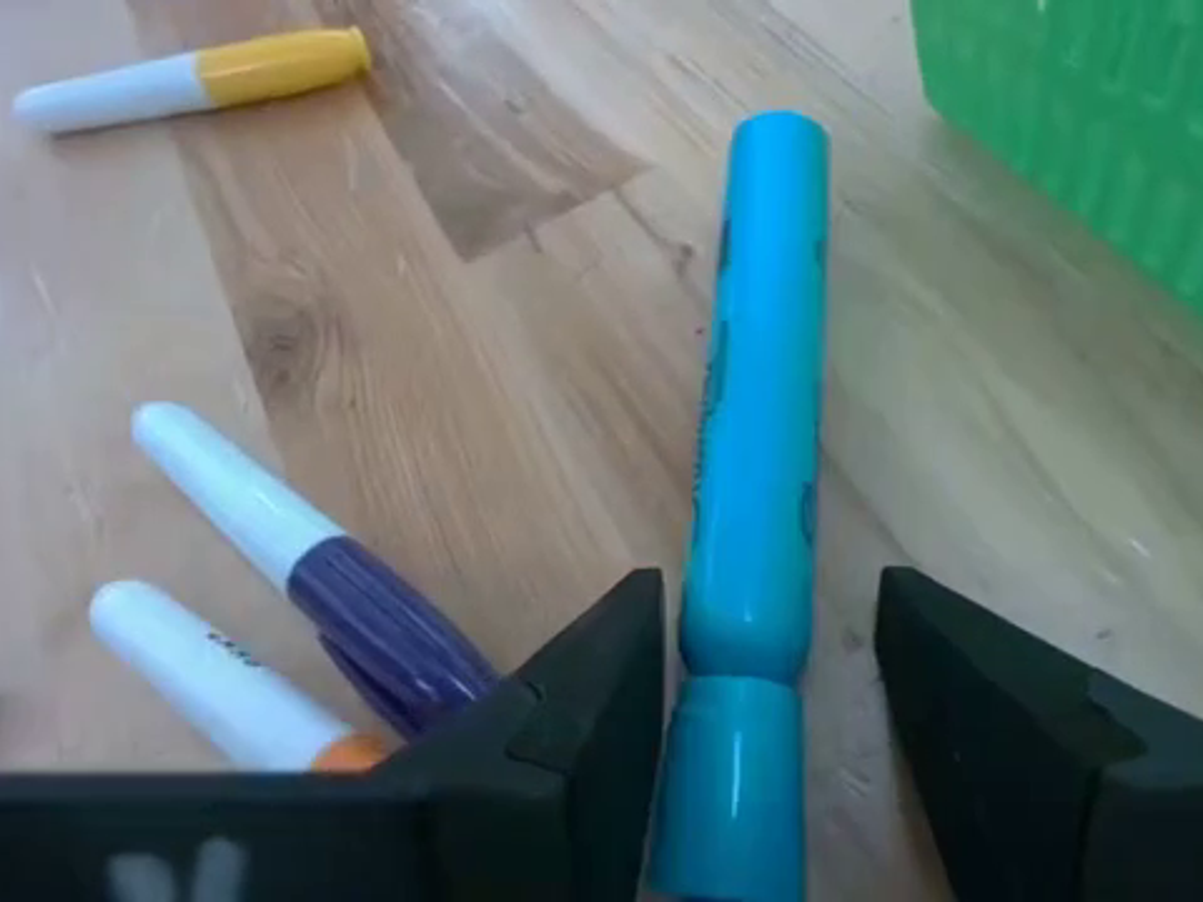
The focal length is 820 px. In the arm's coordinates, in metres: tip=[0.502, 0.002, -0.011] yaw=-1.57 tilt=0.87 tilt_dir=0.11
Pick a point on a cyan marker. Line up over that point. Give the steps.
Cyan marker: pixel (745, 429)
Going straight down, the gripper lands at: (771, 592)
Gap right in the image ≈ -0.002 m
Gap up in the image ≈ 0.018 m
Image right, in the arm's axes = (cos(yaw), sin(yaw)) = (cos(-1.57), sin(-1.57)) = (0.001, -1.000)
Image up, in the arm's axes = (-sin(yaw), cos(yaw)) = (1.000, 0.001)
Move = gap right × image right + gap up × image up = -0.002 × (0.001, -1.000) + 0.018 × (1.000, 0.001) = (0.018, 0.002) m
New position = tip + move = (0.502, 0.002) + (0.018, 0.002) = (0.520, 0.004) m
Length of the move = √(0.018² + 0.002²) = 0.018 m
Lined up before the move (within 0.02 m)? 0.018 < 0.02, so yes
